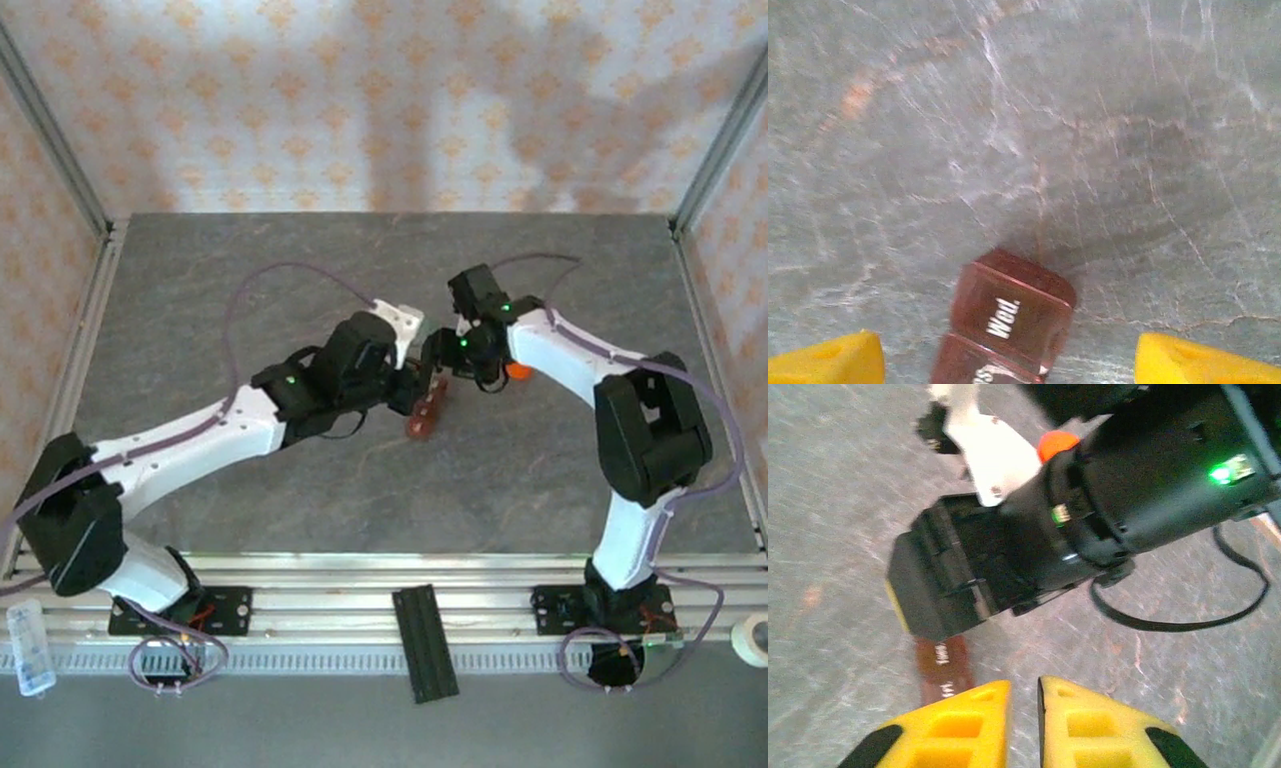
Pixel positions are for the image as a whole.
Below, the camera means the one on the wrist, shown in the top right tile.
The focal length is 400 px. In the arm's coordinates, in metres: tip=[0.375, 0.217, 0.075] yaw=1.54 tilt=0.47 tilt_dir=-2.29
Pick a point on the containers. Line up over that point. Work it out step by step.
Containers: at (1001, 360)
Going straight down, the gripper lands at: (1052, 293)
Offset right in the picture ≈ -0.017 m
Offset up in the picture ≈ -0.027 m
Picture right, in the arm's axes = (cos(yaw), sin(yaw)) = (cos(1.54), sin(1.54)) = (0.031, 1.000)
Picture up, in the arm's axes = (-sin(yaw), cos(yaw)) = (-1.000, 0.031)
Move = offset right × picture right + offset up × picture up = -0.017 × (0.031, 1.000) + (-0.027) × (-1.000, 0.031) = (0.026, -0.018) m
New position = tip + move = (0.375, 0.217) + (0.026, -0.018) = (0.401, 0.199) m
Distance to move = √(0.026² + (-0.018)²) = 0.032 m
Lined up to begin with (within 0.02 m)? 0.032 ≥ 0.02, so no
